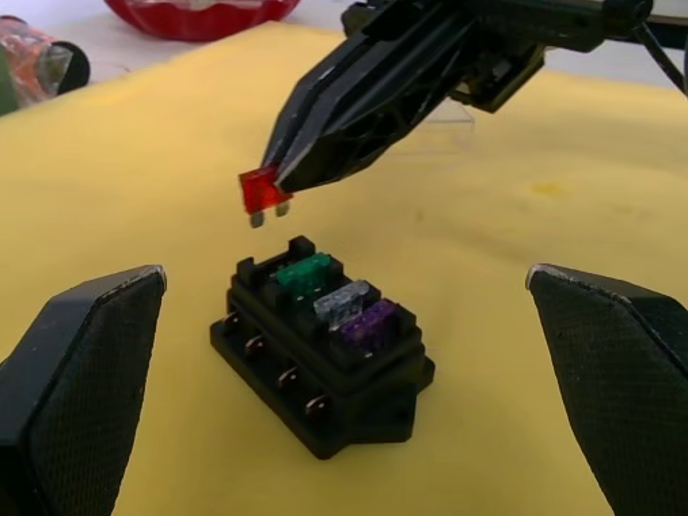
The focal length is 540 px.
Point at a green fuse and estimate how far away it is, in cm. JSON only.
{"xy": [304, 276], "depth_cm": 17.5}
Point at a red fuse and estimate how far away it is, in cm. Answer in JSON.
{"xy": [262, 194], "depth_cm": 16.7}
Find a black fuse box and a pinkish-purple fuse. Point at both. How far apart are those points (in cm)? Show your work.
Black fuse box: pixel (344, 384), depth ≈ 15.3 cm
Pinkish-purple fuse: pixel (368, 330), depth ≈ 15.6 cm
Gap in the image plane ≈ 1.7 cm
Depth gap = 15.6 - 15.3 = 0.3 cm
Straight-line distance = √(gap in the image plane² + depth gap²) = √(1.7² + 0.3²) = 1.7 cm
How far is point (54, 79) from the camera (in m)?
0.443
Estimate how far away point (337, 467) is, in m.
0.154
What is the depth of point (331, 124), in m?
0.158
